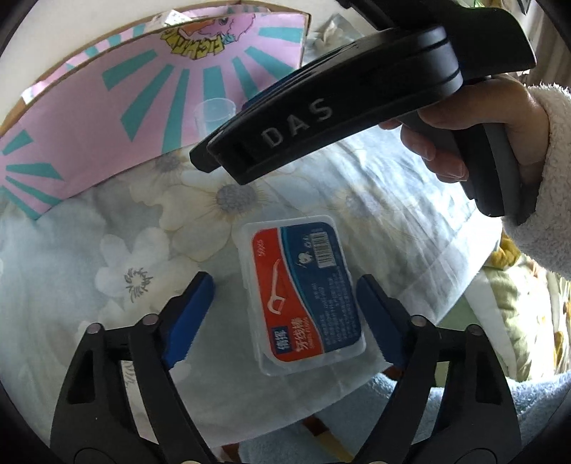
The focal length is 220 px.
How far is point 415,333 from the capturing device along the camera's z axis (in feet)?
0.230

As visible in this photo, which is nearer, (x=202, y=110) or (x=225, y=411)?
(x=225, y=411)

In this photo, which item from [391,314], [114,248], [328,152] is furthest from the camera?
[328,152]

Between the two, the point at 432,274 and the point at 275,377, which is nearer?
the point at 275,377

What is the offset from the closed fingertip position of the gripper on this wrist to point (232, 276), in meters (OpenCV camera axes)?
(-0.035, -0.006, 0.011)

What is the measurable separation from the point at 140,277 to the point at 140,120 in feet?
0.401

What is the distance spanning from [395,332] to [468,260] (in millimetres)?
181

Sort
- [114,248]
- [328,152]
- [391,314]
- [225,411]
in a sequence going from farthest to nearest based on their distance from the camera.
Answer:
[328,152] → [114,248] → [225,411] → [391,314]

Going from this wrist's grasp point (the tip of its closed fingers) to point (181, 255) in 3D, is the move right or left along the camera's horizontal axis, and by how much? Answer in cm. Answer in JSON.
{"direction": "left", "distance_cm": 7.2}

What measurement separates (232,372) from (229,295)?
5.2 centimetres

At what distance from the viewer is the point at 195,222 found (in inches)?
5.90

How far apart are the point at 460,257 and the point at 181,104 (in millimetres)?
293

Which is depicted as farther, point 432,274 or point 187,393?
point 432,274

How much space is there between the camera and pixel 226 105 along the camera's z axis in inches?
5.89

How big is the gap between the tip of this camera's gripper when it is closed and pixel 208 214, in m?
0.076

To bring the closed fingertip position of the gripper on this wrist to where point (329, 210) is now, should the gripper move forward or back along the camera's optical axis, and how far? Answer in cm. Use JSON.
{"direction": "forward", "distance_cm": 3.5}

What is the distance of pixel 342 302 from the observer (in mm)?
119

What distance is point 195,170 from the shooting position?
166 millimetres

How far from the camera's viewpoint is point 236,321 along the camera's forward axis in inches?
5.12

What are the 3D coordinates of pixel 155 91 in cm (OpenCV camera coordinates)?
(-9.6, -10.4, 11.6)

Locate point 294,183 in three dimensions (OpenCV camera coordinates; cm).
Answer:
(0.8, -3.9, 17.3)

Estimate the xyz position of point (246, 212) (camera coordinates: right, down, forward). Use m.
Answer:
(-0.028, -0.014, 0.155)

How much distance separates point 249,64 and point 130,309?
20.5 centimetres

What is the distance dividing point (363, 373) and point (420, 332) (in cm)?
8.3

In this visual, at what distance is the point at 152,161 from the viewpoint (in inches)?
6.55

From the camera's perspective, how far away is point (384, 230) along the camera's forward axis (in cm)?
16.7

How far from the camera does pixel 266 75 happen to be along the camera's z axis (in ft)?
0.489
